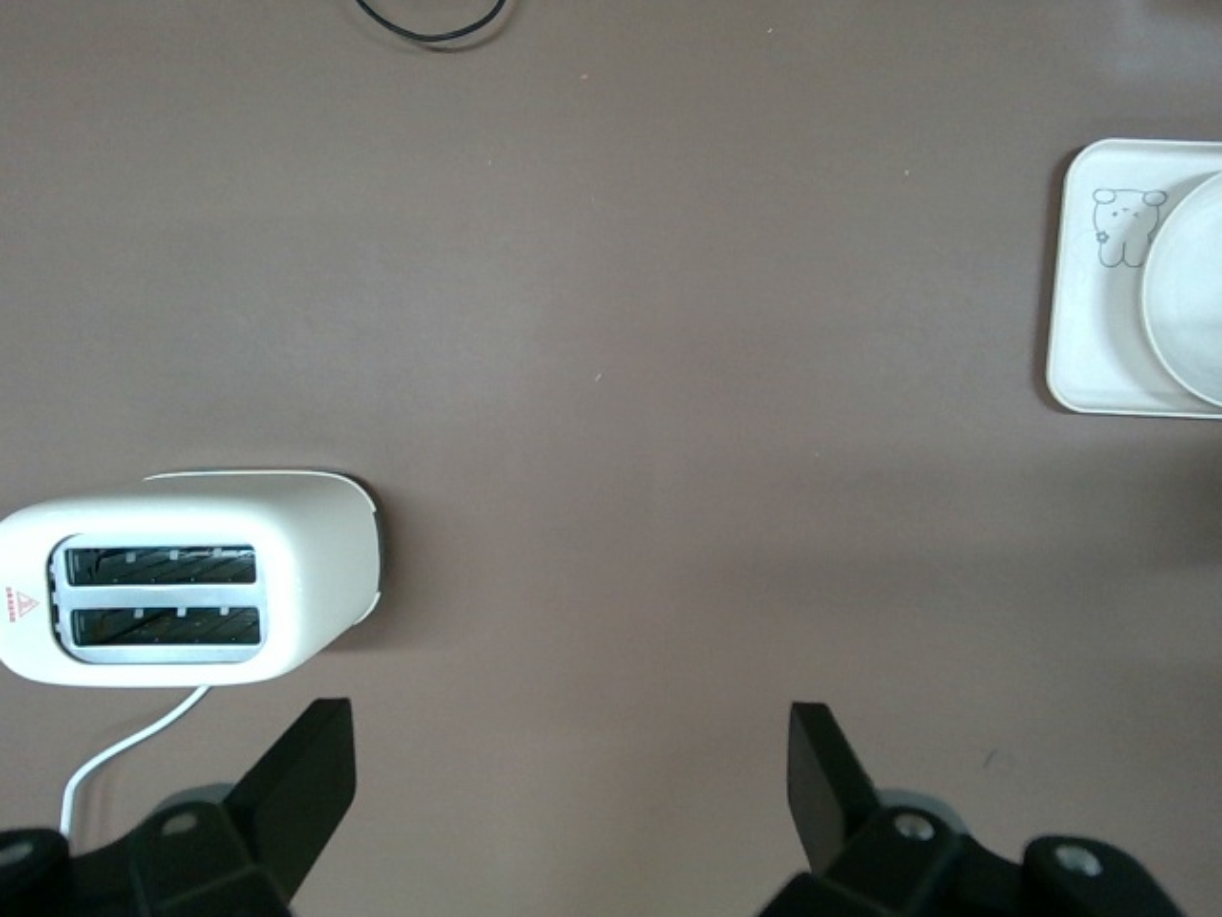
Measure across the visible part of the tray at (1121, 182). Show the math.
Actual size ≈ 22.5 cm
Edges: (1134, 140), (1134, 413)
Apparent size = 413 - 140 = 273 px
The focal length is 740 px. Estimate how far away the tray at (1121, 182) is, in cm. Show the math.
Depth = focal length × actual size / apparent size = 740 × 22.5 / 273 = 61.0 cm
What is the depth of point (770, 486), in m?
0.63
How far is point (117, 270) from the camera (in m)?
0.62
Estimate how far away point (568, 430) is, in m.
0.63
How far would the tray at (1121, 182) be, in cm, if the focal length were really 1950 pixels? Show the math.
Depth = focal length × actual size / apparent size = 1950 × 22.5 / 273 = 160.7 cm
